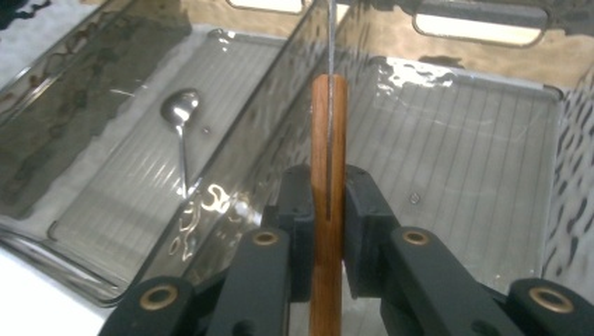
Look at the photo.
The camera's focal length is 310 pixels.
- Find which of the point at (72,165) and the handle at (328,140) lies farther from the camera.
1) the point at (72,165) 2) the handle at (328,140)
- 1
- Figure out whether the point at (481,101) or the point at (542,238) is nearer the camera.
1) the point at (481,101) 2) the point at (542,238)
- 2
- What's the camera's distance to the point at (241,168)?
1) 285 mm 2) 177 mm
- 2
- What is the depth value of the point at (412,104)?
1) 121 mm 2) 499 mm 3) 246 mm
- 3
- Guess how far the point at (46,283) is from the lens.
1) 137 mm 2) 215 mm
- 2
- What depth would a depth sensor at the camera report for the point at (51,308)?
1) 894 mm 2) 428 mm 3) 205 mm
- 3
